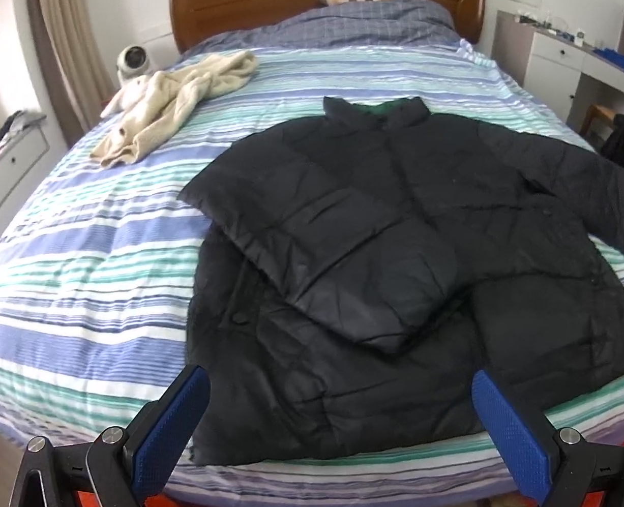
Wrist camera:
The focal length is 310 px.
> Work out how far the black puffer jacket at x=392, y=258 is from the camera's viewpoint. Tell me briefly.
Maybe 252 mm.
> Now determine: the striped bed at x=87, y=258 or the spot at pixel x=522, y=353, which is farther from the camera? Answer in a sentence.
The striped bed at x=87, y=258 is further.
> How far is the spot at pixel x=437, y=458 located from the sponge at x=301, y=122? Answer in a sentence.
I can't tell, because I don't see any sponge.
